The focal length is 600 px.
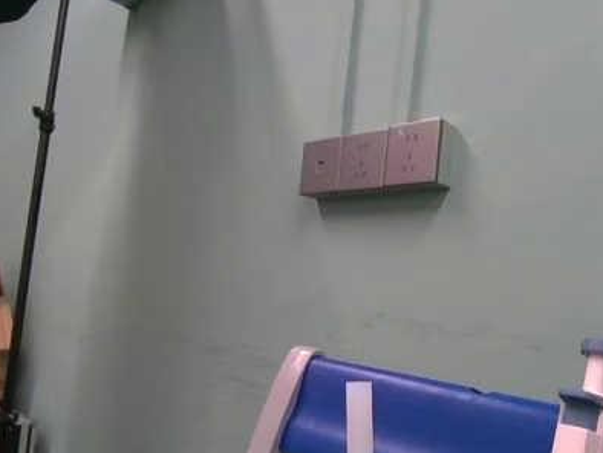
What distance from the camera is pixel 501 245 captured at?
0.768 meters

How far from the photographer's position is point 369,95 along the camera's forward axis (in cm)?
97.9

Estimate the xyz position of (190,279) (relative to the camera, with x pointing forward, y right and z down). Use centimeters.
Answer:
(126.6, -23.1, 11.2)

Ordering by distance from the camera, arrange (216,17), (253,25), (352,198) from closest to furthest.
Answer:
(352,198), (253,25), (216,17)

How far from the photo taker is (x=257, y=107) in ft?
3.900

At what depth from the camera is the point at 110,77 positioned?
1.685 metres

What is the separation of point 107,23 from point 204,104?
24.24 inches

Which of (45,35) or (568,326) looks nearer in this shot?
(568,326)

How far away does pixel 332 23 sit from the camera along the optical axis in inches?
42.22

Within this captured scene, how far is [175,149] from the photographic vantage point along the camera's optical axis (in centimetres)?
139.0

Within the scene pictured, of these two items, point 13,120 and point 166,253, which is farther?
point 13,120

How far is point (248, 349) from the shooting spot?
1.094 meters

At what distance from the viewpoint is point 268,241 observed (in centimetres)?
110.3

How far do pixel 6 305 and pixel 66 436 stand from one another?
0.488 meters

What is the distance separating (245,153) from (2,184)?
148.4 centimetres

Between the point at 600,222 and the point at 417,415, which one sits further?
the point at 600,222

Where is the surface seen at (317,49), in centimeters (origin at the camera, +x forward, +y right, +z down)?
(109.1, 2.9, -30.7)

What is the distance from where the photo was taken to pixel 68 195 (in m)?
1.785

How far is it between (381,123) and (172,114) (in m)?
0.634

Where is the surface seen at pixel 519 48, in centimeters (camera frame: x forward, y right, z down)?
(80.2, 28.5, -23.1)

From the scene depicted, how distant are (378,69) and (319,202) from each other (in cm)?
23.2

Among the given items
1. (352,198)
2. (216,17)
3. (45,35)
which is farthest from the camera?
(45,35)

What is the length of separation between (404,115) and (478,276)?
28.0cm
